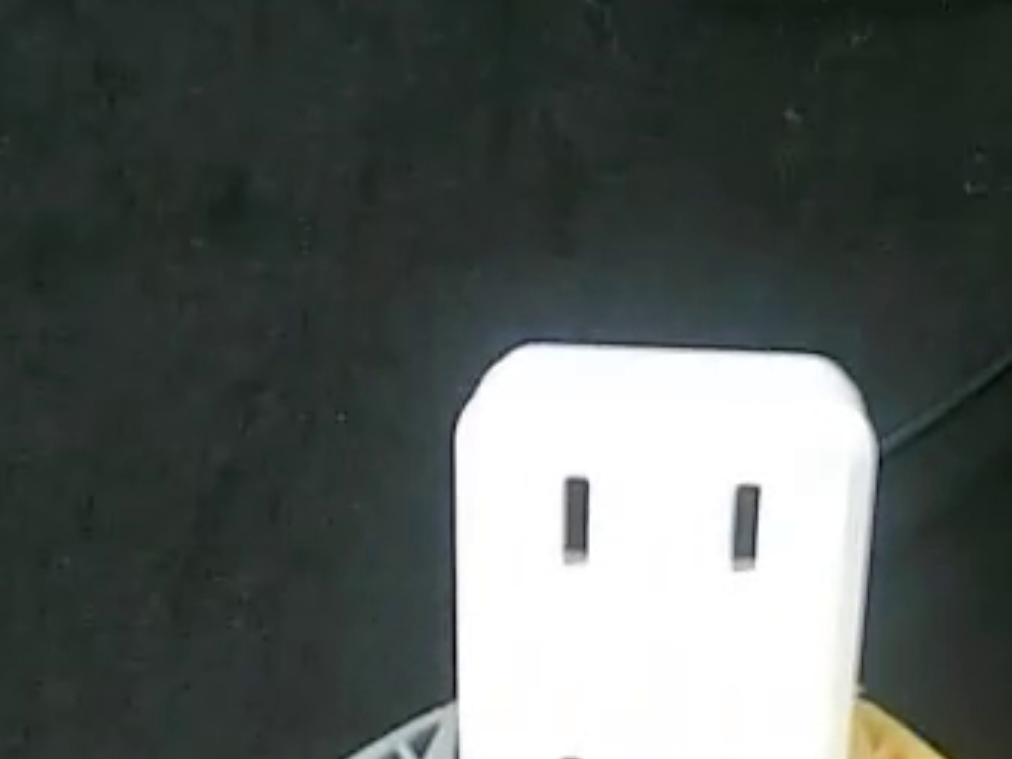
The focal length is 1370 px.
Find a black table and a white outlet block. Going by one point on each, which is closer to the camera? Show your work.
Black table: pixel (52, 213), depth ≈ 26.0 cm
White outlet block: pixel (669, 636), depth ≈ 10.7 cm
Comparison: 10.7 < 26.0
Closer: white outlet block
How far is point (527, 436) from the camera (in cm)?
10.4
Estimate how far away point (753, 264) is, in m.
0.23
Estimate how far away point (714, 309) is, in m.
0.23
